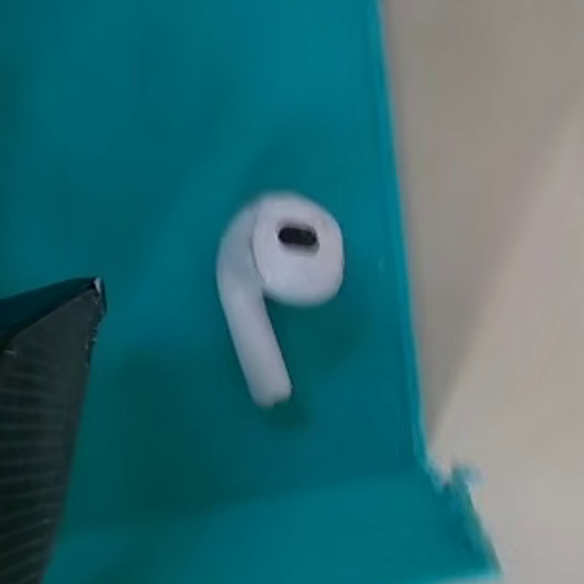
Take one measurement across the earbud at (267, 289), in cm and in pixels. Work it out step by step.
Physical size ≈ 3.0 cm
Edges: (237, 357), (308, 202)
Size in the image = √((308 - 237)² + (357 - 202)²) = 170 px
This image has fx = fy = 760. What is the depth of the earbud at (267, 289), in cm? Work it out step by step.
Distance from the camera = focal length · physical size / size in the image = 760 · 3.0 / 170 = 13.4 cm
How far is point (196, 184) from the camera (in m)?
0.14
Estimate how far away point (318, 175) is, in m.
0.14
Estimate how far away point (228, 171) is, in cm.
13.9
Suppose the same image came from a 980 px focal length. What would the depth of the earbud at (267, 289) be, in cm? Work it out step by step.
Distance from the camera = focal length · physical size / size in the image = 980 · 3.0 / 170 = 17.3 cm
